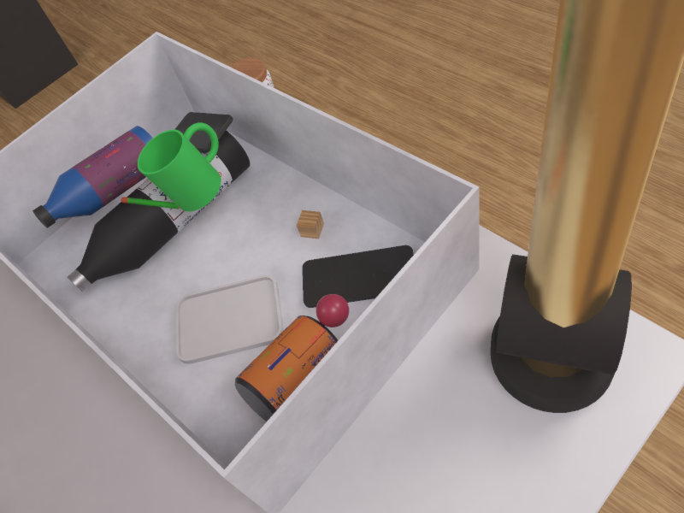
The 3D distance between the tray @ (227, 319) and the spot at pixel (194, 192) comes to 0.177 m.
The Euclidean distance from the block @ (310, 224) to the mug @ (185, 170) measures 0.189 m.
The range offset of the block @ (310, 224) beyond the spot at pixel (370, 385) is 0.158 m.
